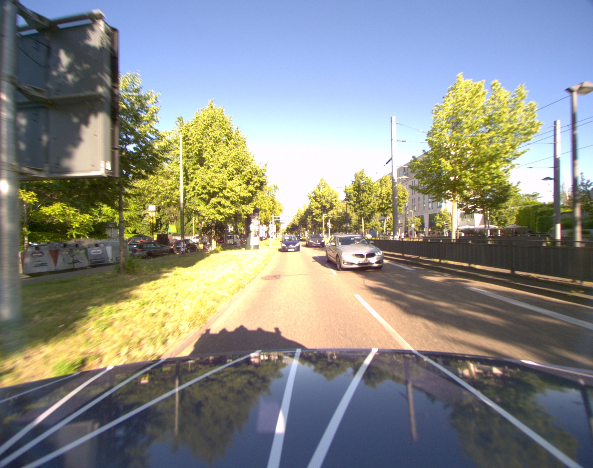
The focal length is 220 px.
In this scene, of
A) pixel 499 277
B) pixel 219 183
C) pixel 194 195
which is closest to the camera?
pixel 499 277

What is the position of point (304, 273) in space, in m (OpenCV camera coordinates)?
(0.37, 1.74, 9.81)

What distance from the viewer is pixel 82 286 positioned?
6.80 m

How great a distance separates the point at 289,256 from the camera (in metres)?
17.7

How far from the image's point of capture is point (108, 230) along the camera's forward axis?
29365 mm

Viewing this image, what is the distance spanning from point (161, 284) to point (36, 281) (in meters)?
6.56

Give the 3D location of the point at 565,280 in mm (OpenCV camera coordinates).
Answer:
(6117, 1051, 5000)

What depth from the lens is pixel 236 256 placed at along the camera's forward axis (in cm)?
1567

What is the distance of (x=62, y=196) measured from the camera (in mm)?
6491

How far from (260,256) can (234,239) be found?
24629 mm

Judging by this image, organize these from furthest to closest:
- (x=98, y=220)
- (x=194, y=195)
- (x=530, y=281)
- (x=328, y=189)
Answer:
(x=328, y=189) → (x=98, y=220) → (x=194, y=195) → (x=530, y=281)

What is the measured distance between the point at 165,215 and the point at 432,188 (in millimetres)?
61243

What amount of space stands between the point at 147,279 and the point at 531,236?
80.9 ft

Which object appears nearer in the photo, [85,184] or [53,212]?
[85,184]

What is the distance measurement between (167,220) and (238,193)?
5113 centimetres

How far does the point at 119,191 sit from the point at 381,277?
980cm

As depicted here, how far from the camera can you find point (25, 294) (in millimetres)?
5999

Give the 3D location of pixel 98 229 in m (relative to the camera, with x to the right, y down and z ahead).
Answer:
(-24.51, -0.60, 28.25)

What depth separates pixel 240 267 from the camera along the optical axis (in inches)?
407

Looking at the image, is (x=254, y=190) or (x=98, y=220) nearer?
(x=254, y=190)

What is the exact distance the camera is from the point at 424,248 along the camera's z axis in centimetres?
1013

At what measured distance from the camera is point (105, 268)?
12.5 meters

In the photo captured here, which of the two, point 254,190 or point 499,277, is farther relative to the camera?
point 254,190
